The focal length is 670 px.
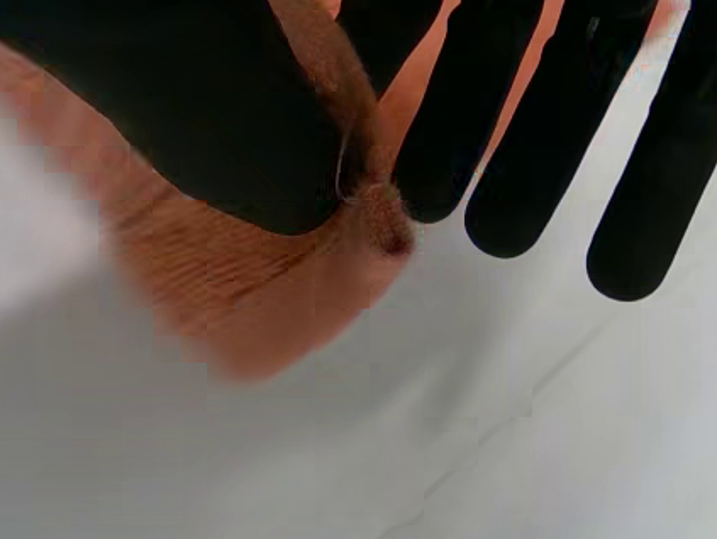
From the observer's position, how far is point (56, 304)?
0.562 feet

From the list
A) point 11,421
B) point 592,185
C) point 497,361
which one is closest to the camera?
point 11,421

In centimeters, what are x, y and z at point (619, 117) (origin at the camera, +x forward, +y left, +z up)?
(29.5, -11.9, 6.9)

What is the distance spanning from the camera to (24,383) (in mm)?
165

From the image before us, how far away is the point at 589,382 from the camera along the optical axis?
0.24 metres

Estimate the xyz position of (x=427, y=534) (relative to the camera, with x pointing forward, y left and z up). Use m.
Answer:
(0.198, -0.021, -0.080)

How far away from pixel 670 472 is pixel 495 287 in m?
0.10

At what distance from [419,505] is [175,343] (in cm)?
8.6

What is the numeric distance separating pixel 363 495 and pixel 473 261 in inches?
3.50

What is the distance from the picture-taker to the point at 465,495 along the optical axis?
0.21 m

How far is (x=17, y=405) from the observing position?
0.16 metres

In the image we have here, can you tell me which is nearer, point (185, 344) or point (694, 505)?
point (185, 344)

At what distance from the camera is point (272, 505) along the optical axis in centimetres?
18.3

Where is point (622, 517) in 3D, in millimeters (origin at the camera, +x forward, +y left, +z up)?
(231, -95, -89)

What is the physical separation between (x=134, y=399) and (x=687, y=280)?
0.23m

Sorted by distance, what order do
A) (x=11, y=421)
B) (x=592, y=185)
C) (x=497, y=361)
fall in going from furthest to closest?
(x=592, y=185), (x=497, y=361), (x=11, y=421)

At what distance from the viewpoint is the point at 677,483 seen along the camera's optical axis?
0.808 ft

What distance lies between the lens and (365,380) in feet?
0.67

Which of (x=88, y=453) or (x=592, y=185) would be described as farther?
(x=592, y=185)

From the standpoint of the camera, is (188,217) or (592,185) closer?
(188,217)

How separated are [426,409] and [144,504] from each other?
8.6 centimetres

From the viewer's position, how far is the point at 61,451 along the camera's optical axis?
0.17 meters

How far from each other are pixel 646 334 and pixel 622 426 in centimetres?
4.2
